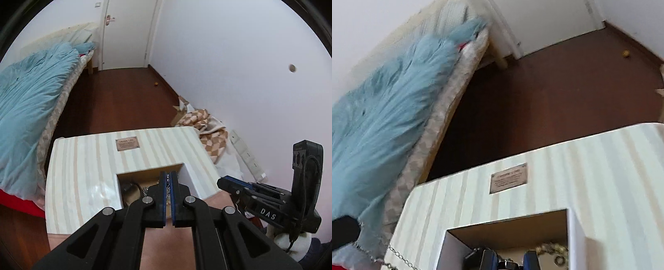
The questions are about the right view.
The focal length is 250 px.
Depth ordering question: the box located at 576,242 in front of pixel 414,128 relative to the camera? Yes or no?
Answer:
yes
In terms of distance to the camera, which is greater: pixel 557,93 or pixel 342,58? Tell me briefly.
Answer:
Of pixel 557,93 and pixel 342,58, the camera is farther from pixel 342,58.
Given pixel 572,2 and pixel 570,136, return the one closer to the camera. Tell me briefly.
Answer:
In the depth comparison of pixel 572,2 and pixel 570,136, the closer one is pixel 570,136.
Is pixel 639,52 at less than 3 m from the camera? Yes or no?
Answer:
yes
